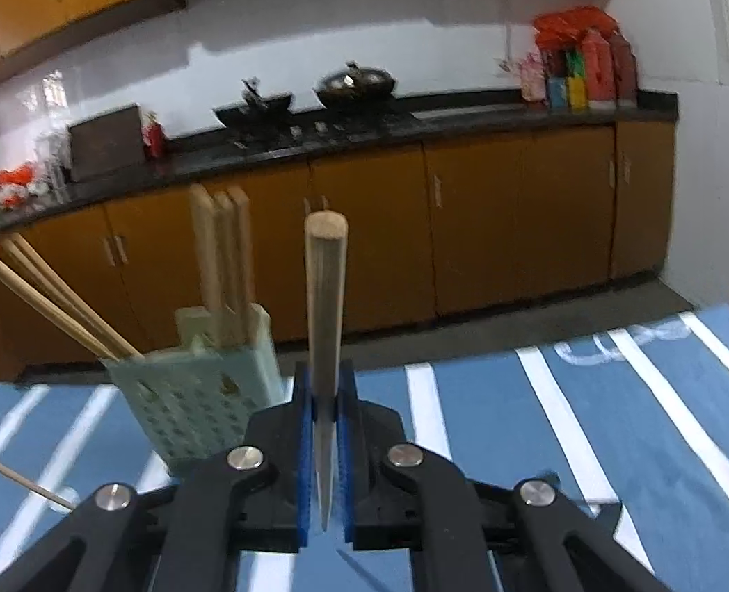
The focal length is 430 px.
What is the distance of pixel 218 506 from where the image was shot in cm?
6.5

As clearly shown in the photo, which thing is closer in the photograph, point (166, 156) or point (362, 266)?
point (362, 266)

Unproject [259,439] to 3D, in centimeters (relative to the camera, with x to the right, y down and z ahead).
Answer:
(-2.4, 3.4, 9.4)

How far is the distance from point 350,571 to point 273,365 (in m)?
0.18

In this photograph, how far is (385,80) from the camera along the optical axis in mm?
1419

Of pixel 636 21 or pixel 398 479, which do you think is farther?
pixel 636 21

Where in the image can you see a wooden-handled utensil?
[323, 297]

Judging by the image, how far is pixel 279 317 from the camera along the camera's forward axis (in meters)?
1.57

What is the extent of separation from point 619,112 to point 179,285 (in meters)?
1.83

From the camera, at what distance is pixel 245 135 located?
58.95 inches

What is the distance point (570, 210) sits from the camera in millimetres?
1488

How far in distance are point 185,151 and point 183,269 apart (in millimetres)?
659

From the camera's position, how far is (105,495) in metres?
0.06

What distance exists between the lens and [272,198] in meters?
1.36

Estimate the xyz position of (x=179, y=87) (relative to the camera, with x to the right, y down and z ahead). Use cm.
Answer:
(-82.7, -94.5, 163.8)

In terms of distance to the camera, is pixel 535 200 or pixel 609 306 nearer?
pixel 535 200

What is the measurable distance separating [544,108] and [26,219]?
219.8 cm

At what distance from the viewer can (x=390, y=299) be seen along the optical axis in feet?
5.20
